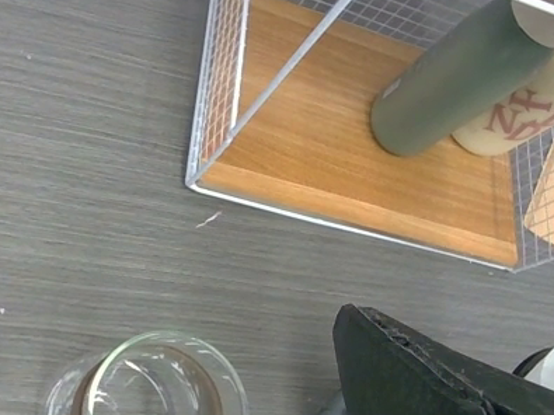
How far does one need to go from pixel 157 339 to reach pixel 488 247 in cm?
35.4

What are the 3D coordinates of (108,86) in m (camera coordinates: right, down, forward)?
(-0.126, -0.091, 0.444)

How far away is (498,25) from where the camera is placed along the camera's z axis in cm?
42.6

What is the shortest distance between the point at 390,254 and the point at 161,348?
265 millimetres

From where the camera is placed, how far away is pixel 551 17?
0.411 m

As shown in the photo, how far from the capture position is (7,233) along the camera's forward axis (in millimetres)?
373

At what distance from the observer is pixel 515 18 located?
0.421 meters

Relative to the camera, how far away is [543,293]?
1.859ft

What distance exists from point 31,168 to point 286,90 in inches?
8.46

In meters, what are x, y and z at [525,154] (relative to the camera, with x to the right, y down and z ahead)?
(0.231, -0.048, 0.621)

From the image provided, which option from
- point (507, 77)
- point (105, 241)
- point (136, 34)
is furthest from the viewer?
point (136, 34)

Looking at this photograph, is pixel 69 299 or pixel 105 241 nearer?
pixel 69 299

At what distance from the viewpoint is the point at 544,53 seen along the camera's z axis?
428 mm

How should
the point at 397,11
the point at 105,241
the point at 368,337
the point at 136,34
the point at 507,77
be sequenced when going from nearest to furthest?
the point at 368,337
the point at 105,241
the point at 507,77
the point at 136,34
the point at 397,11

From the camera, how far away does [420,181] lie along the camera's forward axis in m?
0.533

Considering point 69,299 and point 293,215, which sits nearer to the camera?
point 69,299

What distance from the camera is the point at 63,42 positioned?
441 mm

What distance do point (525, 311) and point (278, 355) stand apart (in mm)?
241

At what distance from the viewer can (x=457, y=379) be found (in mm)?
98

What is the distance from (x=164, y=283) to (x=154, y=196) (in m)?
0.064

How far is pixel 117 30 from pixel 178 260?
0.189 m

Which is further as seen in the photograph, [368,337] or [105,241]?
[105,241]

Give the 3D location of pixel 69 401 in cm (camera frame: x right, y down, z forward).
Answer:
(-12.8, 12.0, 35.4)
